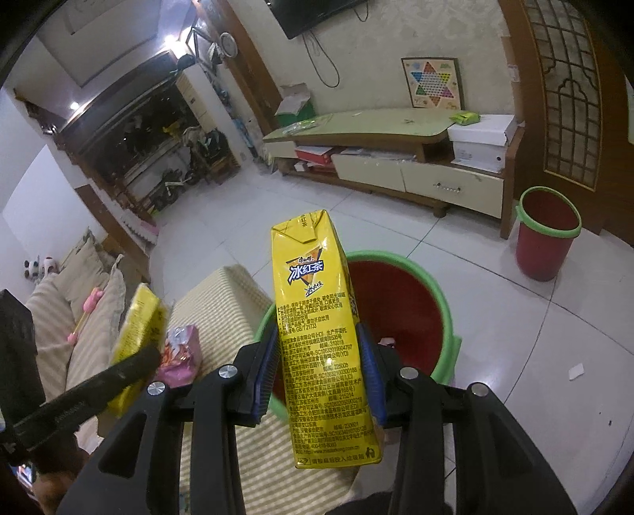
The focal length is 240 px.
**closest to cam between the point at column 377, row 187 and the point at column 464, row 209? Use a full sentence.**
Of the point at column 377, row 187 and the point at column 464, row 209, the camera is closer to the point at column 464, row 209.

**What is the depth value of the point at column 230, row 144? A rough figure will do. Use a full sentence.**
The distance from the camera to the point at column 230, row 144 is 270 centimetres.

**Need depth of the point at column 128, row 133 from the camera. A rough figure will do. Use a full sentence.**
In this image, the depth of the point at column 128, row 133 is roughly 274 centimetres.

